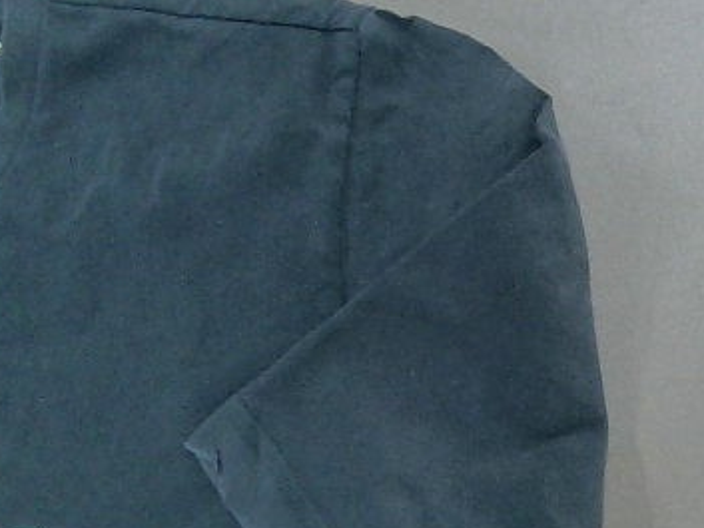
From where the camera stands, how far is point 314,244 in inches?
11.66

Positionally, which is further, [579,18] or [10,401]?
[10,401]

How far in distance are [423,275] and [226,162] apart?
0.276 ft

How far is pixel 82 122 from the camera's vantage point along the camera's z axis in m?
0.34

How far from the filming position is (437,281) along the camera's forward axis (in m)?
0.27

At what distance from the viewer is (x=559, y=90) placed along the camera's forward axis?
28.2 cm

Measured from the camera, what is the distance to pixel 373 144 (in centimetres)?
29.7

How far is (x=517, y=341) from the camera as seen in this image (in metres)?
0.26

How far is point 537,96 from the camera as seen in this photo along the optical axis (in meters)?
0.28

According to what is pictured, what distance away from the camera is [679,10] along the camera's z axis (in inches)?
10.76

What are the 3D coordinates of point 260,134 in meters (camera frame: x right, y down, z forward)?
(-0.030, -0.042, 0.312)

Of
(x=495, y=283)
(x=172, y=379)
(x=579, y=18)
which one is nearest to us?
(x=495, y=283)

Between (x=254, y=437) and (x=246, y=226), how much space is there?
0.07m

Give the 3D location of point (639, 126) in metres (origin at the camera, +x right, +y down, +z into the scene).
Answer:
(0.085, -0.041, 0.270)

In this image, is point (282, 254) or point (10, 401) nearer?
point (282, 254)

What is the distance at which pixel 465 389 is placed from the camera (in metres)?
0.26

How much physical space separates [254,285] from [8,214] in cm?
10.1

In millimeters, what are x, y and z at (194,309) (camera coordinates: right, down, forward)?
(-51, 15, 308)

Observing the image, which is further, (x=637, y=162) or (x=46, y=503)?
(x=46, y=503)

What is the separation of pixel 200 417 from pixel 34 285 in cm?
8.1

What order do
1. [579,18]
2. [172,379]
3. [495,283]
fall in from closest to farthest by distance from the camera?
[495,283], [579,18], [172,379]

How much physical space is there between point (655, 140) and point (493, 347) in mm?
78

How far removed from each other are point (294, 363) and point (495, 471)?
0.233 ft
